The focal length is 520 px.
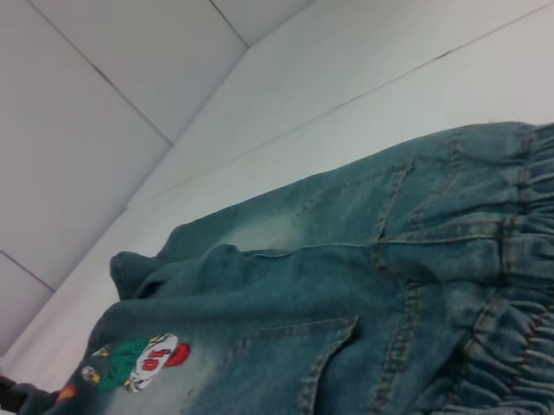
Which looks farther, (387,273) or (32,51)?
(32,51)

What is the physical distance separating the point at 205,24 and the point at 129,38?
21.9 centimetres

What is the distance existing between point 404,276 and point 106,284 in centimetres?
55.2

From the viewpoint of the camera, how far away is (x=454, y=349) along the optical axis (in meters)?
0.247

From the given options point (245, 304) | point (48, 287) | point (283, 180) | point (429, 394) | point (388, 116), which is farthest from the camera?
point (48, 287)

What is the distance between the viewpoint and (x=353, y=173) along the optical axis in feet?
1.392

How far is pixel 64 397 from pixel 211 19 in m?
1.003

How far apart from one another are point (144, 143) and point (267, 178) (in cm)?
57.1

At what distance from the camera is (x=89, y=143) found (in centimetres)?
102.5

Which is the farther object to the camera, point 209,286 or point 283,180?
point 283,180

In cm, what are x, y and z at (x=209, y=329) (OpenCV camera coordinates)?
(-5.9, 9.8, 42.7)

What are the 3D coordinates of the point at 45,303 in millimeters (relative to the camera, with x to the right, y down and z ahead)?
(-416, 165, 930)

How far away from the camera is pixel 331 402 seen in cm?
27.5

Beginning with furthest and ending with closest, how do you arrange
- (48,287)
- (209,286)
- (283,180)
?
(48,287)
(283,180)
(209,286)

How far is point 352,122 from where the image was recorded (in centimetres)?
56.0

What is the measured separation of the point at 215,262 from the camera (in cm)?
44.9

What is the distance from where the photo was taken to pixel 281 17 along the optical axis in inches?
49.44

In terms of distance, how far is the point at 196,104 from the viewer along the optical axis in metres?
1.215

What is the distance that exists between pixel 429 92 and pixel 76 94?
766mm

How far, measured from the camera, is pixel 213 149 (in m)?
0.891

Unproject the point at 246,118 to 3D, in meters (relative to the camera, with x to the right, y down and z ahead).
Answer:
(-0.060, -0.153, 0.883)

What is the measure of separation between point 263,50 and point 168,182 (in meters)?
0.467

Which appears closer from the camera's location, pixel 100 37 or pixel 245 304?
pixel 245 304
